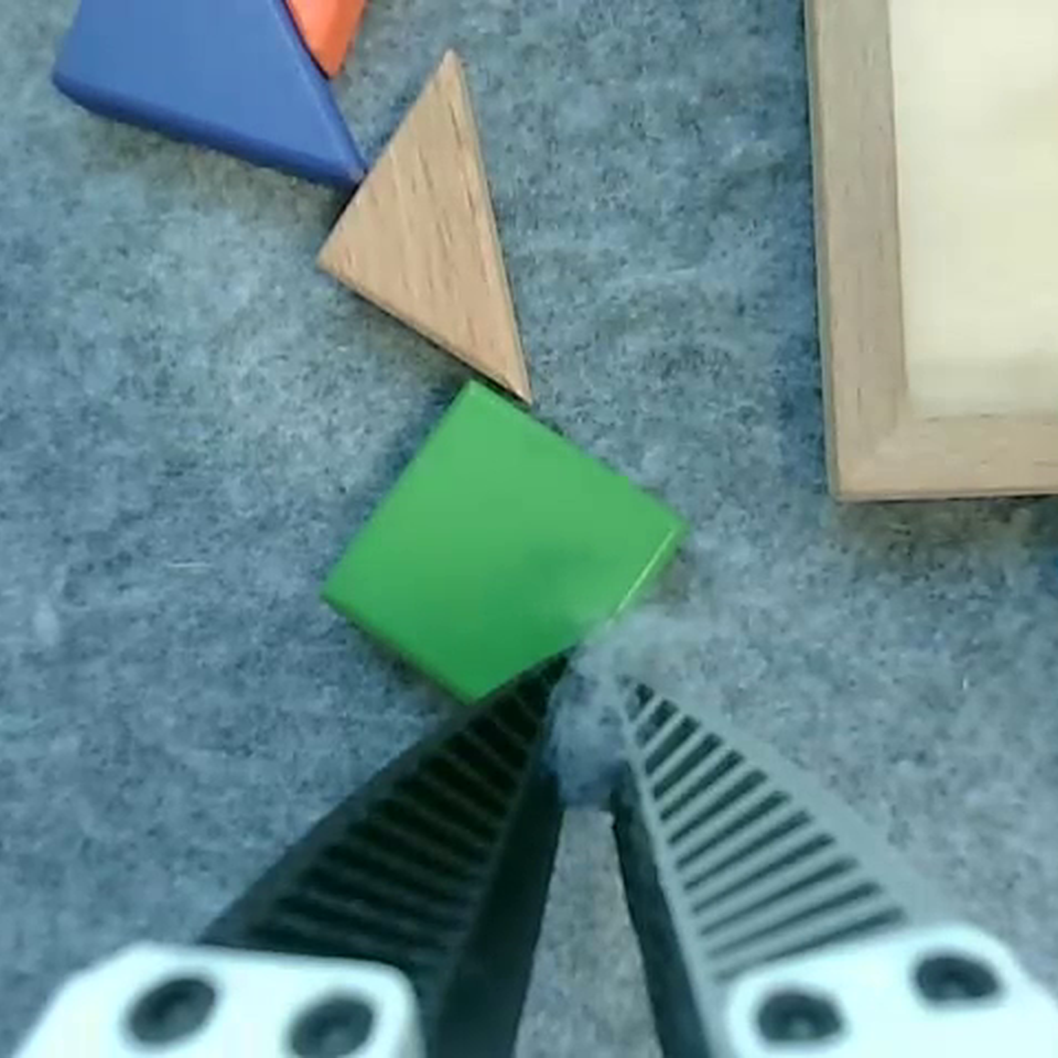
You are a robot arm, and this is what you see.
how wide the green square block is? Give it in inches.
1.3 inches
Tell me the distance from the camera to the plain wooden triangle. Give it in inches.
5.3 inches
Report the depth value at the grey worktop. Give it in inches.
5.6 inches
